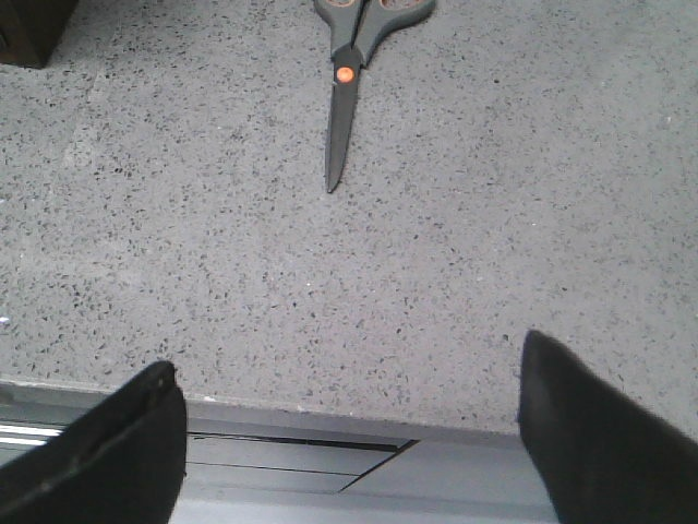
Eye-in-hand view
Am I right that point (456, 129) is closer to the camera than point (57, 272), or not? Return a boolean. False
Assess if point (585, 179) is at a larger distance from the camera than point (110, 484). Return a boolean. True
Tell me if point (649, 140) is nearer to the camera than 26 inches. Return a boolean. True
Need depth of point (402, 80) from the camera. Roughly 13.2 inches.
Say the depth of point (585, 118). Roughly 13.3 inches.
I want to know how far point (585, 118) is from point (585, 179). Roughly 1.9 inches.
